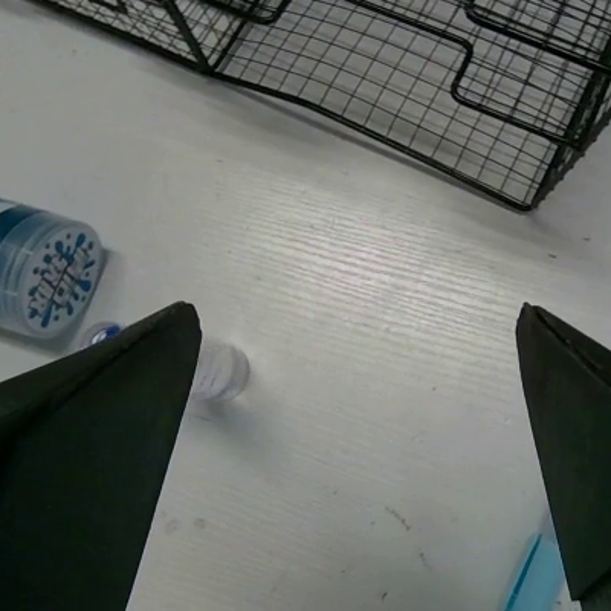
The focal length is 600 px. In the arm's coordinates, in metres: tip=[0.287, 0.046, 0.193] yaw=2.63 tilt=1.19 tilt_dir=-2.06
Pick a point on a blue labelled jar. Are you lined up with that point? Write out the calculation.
Blue labelled jar: pixel (6, 263)
Going straight down, the gripper lands at: (389, 385)
Gap right in the image ~ -0.182 m
Gap up in the image ~ 0.052 m
Image right, in the arm's axes = (cos(yaw), sin(yaw)) = (cos(2.63), sin(2.63)) = (-0.872, 0.490)
Image up, in the arm's axes = (-sin(yaw), cos(yaw)) = (-0.490, -0.872)
Move = gap right * image right + gap up * image up = -0.182 * (-0.872, 0.490) + 0.052 * (-0.490, -0.872) = (0.133, -0.135) m
Goal = tip + move = (0.287, 0.046) + (0.133, -0.135) = (0.420, -0.089) m
Length of the move = sqrt(0.133**2 + (-0.135)**2) = 0.190 m
Lined up (within 0.02 m)? 0.190 >= 0.02, so no
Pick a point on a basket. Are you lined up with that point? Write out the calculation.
Basket: pixel (414, 19)
Going straight down, the gripper lands at: (389, 385)
Gap right in the image ~ 0.017 m
Gap up in the image ~ 0.227 m
Image right, in the arm's axes = (cos(yaw), sin(yaw)) = (cos(2.63), sin(2.63)) = (-0.872, 0.490)
Image up, in the arm's axes = (-sin(yaw), cos(yaw)) = (-0.490, -0.872)
Move = gap right * image right + gap up * image up = 0.017 * (-0.872, 0.490) + 0.227 * (-0.490, -0.872) = (-0.126, -0.190) m
Goal = tip + move = (0.287, 0.046) + (-0.126, -0.190) = (0.161, -0.144) m
Length of the move = sqrt((-0.126)**2 + (-0.190)**2) = 0.228 m
Lined up (within 0.02 m)? 0.228 >= 0.02, so no
